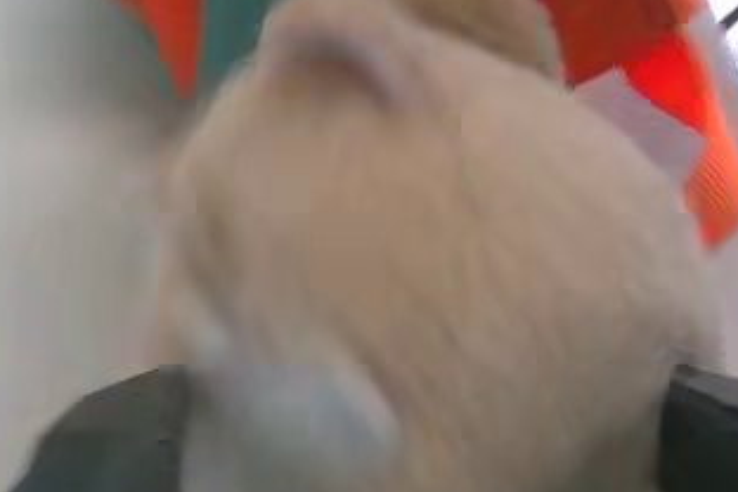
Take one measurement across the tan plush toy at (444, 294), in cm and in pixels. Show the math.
Real span ~ 5.8 cm
Endpoints: (159, 319), (704, 272)
Span in the image = sqrt((704 - 159)**2 + (319 - 272)**2) = 547 px
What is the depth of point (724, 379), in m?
0.094
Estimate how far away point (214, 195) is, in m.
0.098
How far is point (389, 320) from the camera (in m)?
0.088
